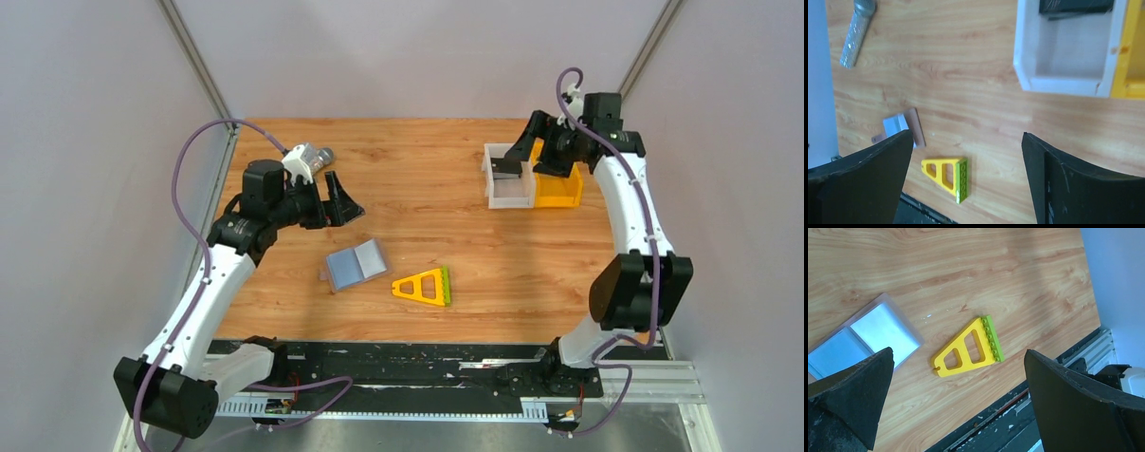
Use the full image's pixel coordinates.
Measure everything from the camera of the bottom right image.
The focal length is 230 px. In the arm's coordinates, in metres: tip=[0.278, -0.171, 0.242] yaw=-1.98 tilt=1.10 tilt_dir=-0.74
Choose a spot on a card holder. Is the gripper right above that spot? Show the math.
Card holder: at (864, 339)
Where the gripper would land: (874, 350)
Offset right in the image ≈ -0.017 m
Offset up in the image ≈ 0.017 m
Image right, in the arm's axes = (cos(yaw), sin(yaw)) = (cos(-1.98), sin(-1.98)) = (-0.398, -0.917)
Image up, in the arm's axes = (-sin(yaw), cos(yaw)) = (0.917, -0.398)
Move = offset right × image right + offset up × image up = -0.017 × (-0.398, -0.917) + 0.017 × (0.917, -0.398) = (0.022, 0.009) m
Target = tip + move = (0.278, -0.171) + (0.022, 0.009) = (0.300, -0.162) m
Distance to move = √(0.022² + 0.009²) = 0.024 m
Lined up (within 0.02 m)? 0.024 ≥ 0.02, so no
